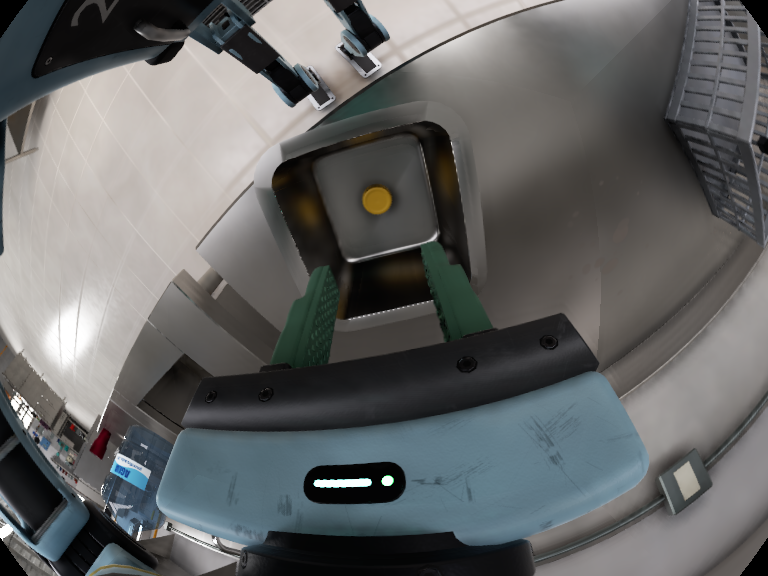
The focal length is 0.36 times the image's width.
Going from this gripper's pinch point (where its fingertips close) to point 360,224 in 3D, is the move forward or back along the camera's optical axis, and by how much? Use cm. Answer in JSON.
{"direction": "forward", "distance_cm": 15.0}

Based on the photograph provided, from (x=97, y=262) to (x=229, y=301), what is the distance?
1877mm

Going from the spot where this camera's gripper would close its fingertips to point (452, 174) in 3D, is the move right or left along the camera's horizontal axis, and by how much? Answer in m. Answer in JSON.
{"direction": "right", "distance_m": 0.055}

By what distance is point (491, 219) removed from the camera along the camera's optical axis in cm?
30.4

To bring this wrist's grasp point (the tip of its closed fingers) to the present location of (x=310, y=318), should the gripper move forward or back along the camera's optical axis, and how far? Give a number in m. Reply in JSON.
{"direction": "back", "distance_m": 0.042}

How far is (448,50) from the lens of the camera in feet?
0.66

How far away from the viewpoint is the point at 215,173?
3.451ft

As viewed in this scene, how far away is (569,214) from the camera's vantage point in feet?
0.97

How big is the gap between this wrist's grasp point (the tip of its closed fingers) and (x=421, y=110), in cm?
11.2

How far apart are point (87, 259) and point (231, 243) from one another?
7.414 ft

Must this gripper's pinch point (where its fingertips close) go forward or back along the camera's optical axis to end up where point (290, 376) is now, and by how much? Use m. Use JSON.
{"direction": "back", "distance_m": 0.085}

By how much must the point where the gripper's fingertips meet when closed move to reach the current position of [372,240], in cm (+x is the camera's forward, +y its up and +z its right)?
(16.1, 4.4, -1.0)

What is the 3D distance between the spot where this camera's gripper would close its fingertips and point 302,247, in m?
0.10

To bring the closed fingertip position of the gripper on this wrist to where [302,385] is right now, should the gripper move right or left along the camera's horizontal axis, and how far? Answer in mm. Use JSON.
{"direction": "left", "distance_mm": 17}

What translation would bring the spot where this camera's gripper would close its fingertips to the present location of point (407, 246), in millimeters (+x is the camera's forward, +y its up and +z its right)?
(165, 38, 30)

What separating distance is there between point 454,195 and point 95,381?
467.9 cm

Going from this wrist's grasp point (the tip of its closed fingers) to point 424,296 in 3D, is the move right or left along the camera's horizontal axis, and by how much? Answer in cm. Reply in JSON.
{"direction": "right", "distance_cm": 4.0}

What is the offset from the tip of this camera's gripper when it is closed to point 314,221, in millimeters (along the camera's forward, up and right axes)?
(103, 54, -64)

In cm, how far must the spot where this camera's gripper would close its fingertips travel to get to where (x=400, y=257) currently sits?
16.2

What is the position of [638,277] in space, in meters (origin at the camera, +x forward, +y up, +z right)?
(0.354, 0.019, 0.468)
